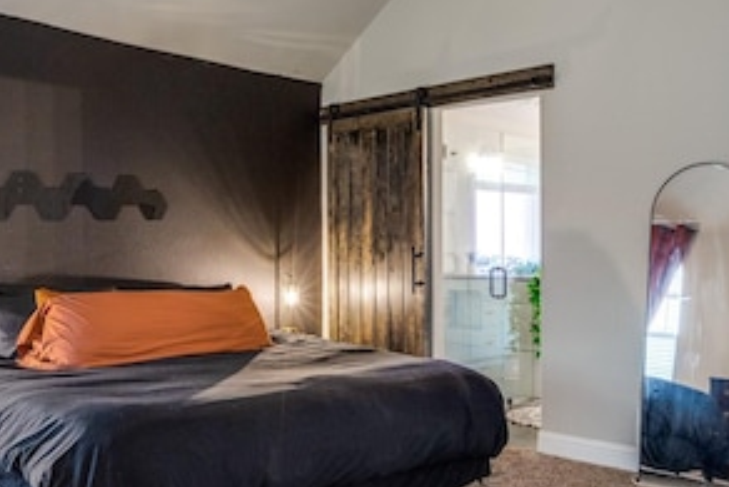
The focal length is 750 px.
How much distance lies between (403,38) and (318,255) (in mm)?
1609

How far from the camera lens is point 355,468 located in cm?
259

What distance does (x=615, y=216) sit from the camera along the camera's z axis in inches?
150

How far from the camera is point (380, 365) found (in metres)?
3.17

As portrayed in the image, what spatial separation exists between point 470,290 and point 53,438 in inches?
149

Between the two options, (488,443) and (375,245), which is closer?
(488,443)

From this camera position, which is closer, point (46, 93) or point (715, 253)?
point (715, 253)

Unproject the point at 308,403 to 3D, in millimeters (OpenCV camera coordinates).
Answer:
(-185, 547, 2574)

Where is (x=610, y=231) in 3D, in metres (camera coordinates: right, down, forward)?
(1.28, -0.06, 3.83)

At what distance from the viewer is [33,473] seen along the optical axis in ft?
7.18

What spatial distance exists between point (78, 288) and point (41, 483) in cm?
219

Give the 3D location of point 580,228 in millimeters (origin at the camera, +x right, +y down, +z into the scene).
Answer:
(1157, -76, 3953)

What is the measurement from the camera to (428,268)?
185 inches

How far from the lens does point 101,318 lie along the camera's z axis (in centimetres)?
345

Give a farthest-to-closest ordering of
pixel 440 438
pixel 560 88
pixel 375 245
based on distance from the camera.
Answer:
pixel 375 245 → pixel 560 88 → pixel 440 438

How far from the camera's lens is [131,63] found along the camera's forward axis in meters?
4.56

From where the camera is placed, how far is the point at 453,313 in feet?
17.7

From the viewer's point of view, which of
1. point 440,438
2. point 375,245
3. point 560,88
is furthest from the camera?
point 375,245

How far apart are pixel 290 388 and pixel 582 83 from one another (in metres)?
2.34

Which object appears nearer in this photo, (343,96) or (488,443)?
(488,443)

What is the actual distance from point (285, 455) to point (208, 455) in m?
0.27

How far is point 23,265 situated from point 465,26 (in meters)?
2.81

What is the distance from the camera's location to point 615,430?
12.4 ft
